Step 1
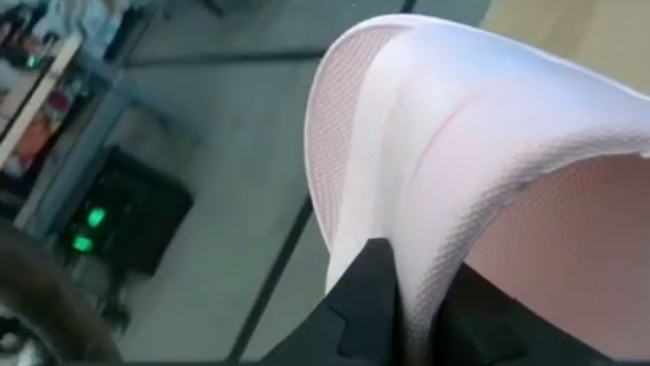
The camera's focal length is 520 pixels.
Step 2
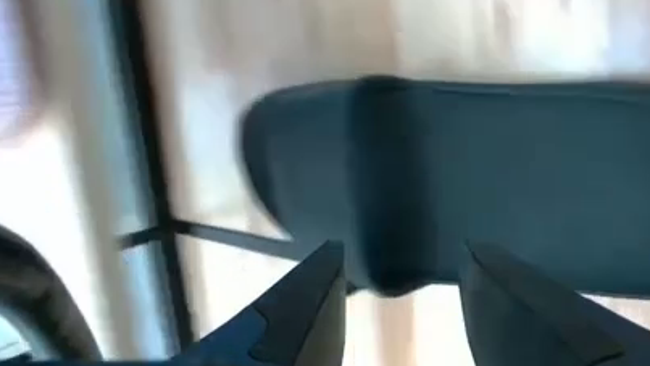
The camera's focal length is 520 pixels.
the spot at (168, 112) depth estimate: 40.2 cm
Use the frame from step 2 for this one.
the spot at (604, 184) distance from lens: 17.6 cm
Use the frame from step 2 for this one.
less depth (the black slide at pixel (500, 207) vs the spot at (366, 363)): The black slide at pixel (500, 207)
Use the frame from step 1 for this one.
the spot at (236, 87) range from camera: 299.2 cm
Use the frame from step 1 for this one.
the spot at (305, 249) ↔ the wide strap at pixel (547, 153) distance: 187.7 cm
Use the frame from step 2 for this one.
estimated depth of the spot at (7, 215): 22.4 cm
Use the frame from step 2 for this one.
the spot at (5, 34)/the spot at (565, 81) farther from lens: The spot at (565, 81)
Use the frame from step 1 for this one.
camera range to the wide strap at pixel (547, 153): 7.4 cm
